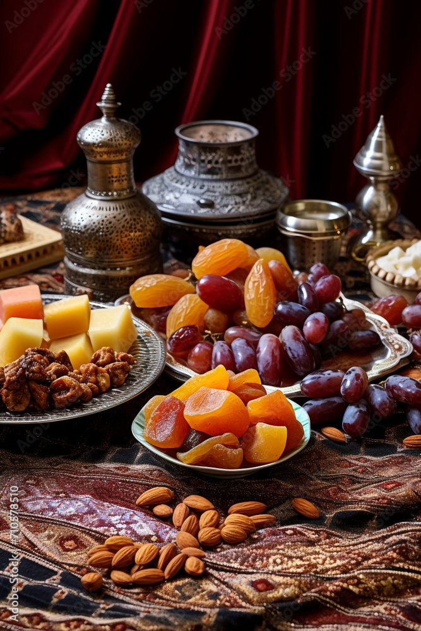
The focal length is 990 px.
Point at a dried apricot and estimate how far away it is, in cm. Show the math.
Location: (260, 294)
Edges: (260, 259), (260, 327)
Apparent span = 327 - 259 = 68 px
True span ≈ 4.9 cm
Distance = focal length · true span / apparent span = 990 · 4.9 / 68 = 71.3 cm
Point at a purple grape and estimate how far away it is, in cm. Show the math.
Location: (297, 351)
Edges: (286, 326), (307, 374)
Apparent span = √((307 - 286)² + (374 - 326)²) = 52 px
True span ≈ 3.6 cm
Distance = focal length · true span / apparent span = 990 · 3.6 / 52 = 68.5 cm
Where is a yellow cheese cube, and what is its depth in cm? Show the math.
Location: (112, 329)
Edges: (89, 325), (137, 332)
Apparent span = √((137 - 89)² + (332 - 325)²) = 49 px
True span ≈ 3.4 cm
Distance = focal length · true span / apparent span = 990 · 3.4 / 49 = 68.7 cm
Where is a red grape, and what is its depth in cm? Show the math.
Location: (269, 359)
Edges: (268, 333), (271, 385)
Apparent span = √((271 - 268)² + (385 - 333)²) = 52 px
True span ≈ 3.6 cm
Distance = focal length · true span / apparent span = 990 · 3.6 / 52 = 68.5 cm
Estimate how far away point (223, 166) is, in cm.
90.5
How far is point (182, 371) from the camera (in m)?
0.707
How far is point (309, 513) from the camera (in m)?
0.594
